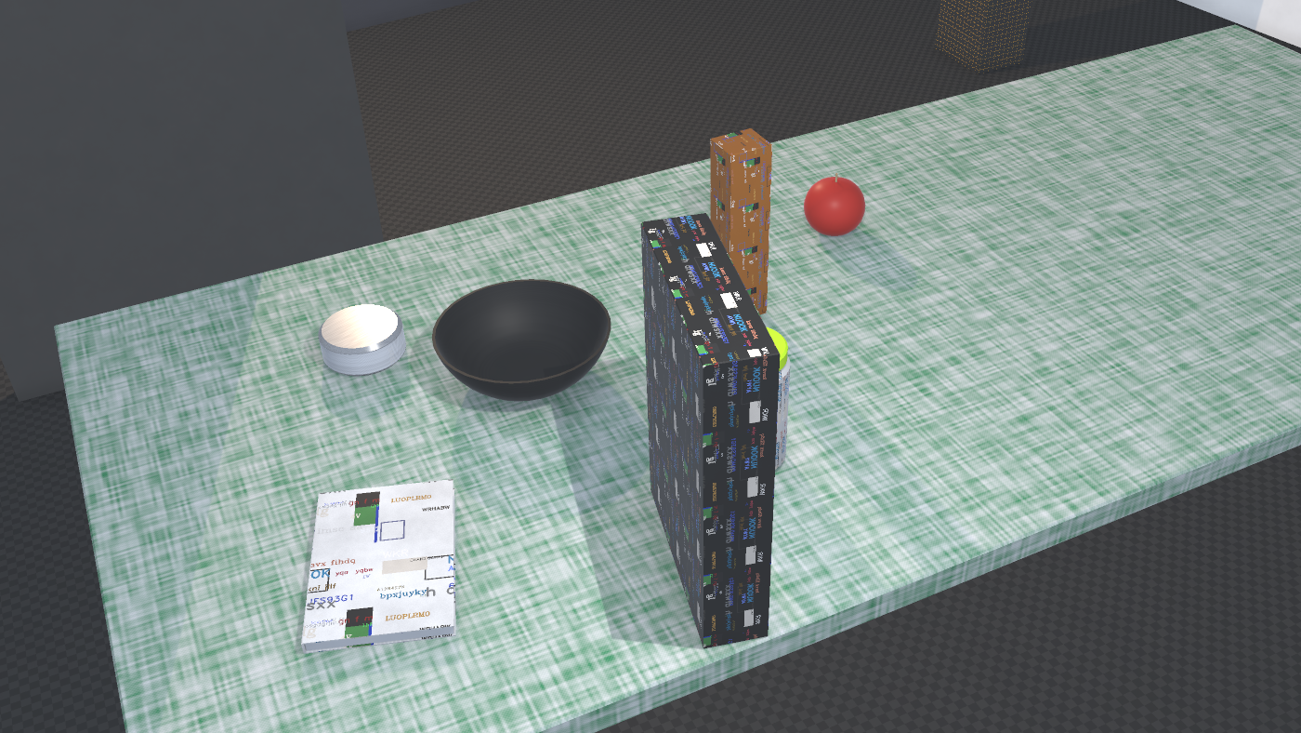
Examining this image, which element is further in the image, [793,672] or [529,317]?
[793,672]

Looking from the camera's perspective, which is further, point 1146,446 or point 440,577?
point 1146,446

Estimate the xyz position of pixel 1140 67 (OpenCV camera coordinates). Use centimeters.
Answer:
(69.9, -42.6, 182.4)

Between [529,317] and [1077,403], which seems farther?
[529,317]

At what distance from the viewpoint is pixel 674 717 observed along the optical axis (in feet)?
6.008

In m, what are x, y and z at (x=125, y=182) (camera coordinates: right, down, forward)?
(-0.949, -0.332, 2.313)

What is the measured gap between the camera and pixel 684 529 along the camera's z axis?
3.284 feet

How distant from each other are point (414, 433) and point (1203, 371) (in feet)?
2.541

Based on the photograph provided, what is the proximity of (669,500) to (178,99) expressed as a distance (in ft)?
5.256

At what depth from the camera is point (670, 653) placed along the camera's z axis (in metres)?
0.997

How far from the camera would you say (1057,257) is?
1434mm

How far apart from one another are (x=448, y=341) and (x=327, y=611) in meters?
0.338

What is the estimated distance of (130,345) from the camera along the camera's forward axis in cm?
134.6

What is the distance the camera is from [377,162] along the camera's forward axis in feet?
10.494

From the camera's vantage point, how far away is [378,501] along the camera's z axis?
1127 millimetres

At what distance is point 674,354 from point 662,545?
0.230 m

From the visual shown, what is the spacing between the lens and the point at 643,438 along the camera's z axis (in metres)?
1.204
